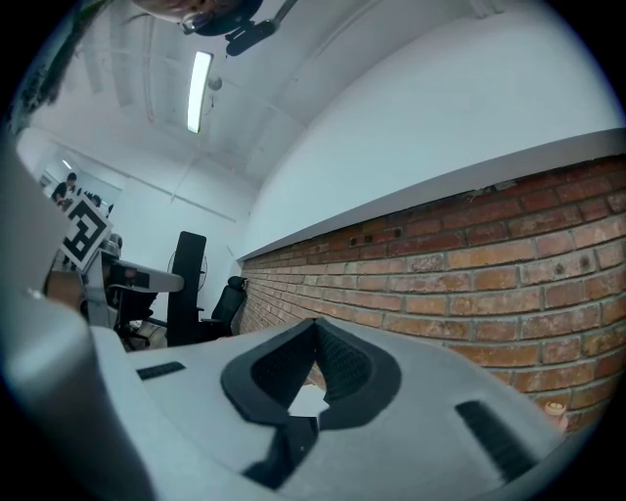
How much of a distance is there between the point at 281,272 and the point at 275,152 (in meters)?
2.06

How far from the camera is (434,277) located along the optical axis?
0.33m

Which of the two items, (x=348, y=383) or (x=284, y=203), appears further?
(x=284, y=203)

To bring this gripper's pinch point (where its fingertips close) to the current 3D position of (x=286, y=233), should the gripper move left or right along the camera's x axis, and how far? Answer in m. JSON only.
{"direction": "left", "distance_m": 0.164}

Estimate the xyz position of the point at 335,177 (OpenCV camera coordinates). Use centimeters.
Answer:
(9.9, -32.0, 63.4)

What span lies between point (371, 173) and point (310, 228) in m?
0.36

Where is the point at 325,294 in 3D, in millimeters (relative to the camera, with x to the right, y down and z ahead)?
(49, 210, 646)

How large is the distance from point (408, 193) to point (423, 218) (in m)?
0.12

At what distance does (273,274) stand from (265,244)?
0.861 ft

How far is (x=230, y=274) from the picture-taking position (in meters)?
2.35

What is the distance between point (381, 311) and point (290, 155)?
2030 mm

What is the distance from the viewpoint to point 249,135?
6.061 ft

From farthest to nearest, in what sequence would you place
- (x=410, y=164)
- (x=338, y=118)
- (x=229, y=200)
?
(x=229, y=200) → (x=338, y=118) → (x=410, y=164)

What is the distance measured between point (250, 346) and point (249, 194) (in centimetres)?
328.7

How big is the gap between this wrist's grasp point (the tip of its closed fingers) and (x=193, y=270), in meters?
0.21

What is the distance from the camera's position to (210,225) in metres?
2.31

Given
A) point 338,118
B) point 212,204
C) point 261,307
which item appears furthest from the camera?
point 212,204

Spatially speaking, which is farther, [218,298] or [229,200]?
[229,200]

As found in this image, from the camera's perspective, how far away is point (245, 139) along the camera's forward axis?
1.93 meters

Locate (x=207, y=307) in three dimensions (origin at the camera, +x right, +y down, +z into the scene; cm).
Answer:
(-174.6, 98.9, 201.0)

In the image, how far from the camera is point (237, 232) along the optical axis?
2.57 m

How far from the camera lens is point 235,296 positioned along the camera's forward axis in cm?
161.4

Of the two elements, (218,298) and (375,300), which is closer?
(375,300)

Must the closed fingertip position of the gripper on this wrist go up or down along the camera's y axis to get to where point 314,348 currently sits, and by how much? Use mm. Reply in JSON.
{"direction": "down", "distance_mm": 24}

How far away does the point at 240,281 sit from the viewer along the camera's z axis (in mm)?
1711

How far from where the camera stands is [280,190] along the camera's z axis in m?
1.42

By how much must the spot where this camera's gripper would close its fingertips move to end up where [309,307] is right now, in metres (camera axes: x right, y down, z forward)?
(-0.017, 0.244, 0.587)
